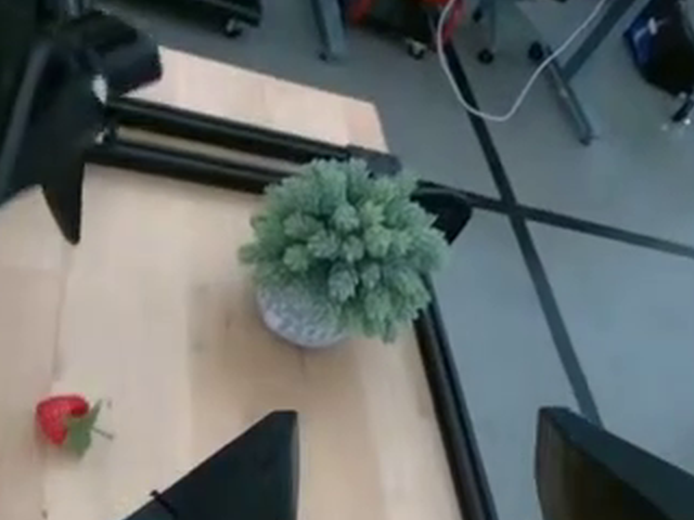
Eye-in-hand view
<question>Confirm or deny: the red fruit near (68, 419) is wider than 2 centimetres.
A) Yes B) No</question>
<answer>A</answer>
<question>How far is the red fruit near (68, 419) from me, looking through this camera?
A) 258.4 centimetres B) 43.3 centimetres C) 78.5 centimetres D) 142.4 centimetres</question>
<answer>B</answer>
